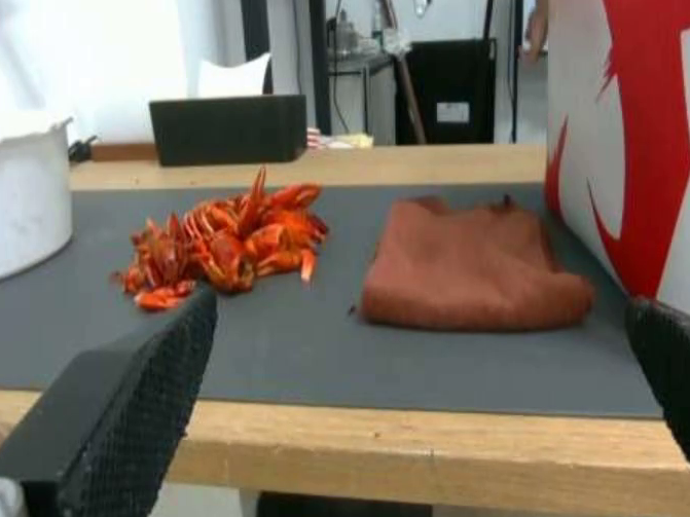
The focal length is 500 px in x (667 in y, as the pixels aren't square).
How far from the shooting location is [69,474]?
0.072m

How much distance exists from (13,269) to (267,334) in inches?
10.77

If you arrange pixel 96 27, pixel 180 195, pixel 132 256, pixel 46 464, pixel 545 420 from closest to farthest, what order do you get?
pixel 46 464 < pixel 545 420 < pixel 132 256 < pixel 180 195 < pixel 96 27

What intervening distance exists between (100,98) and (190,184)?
36.7 cm

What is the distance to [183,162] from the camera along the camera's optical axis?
2.844ft

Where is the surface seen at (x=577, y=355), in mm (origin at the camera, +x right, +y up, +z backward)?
(137, -43, -287)

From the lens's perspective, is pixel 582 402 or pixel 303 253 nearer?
pixel 582 402

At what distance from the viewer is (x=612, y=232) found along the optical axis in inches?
13.15

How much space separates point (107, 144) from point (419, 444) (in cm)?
91.9

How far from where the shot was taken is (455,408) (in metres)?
0.258

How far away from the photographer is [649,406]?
0.242 meters

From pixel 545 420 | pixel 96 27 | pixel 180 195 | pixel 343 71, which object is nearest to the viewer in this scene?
pixel 545 420

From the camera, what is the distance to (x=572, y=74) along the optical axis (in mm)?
378

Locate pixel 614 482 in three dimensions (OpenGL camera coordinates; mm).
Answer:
(122, -76, -216)

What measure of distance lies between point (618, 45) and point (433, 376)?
0.622ft

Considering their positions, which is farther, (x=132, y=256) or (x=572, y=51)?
(x=132, y=256)

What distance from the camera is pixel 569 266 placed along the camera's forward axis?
394 millimetres

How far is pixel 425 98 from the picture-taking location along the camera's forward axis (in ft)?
9.629

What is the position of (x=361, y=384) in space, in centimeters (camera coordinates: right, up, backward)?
(0.9, -5.4, -28.2)

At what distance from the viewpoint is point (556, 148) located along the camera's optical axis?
447mm

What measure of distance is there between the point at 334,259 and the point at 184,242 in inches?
4.96

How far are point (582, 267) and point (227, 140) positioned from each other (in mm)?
617

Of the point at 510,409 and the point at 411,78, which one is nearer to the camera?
the point at 510,409
